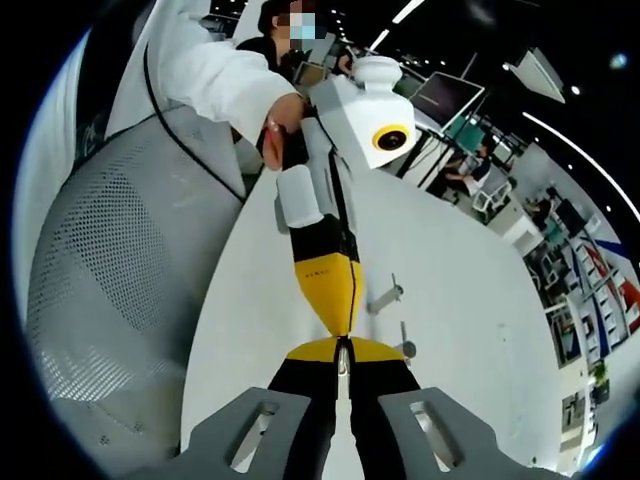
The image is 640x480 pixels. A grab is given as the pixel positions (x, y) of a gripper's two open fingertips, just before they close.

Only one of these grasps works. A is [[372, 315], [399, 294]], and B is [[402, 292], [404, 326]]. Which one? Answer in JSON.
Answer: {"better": "A", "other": "misses"}

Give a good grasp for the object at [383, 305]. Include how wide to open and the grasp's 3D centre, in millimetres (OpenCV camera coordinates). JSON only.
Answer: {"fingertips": [[373, 280], [397, 324]], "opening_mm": 64, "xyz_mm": [65, 70, 250]}

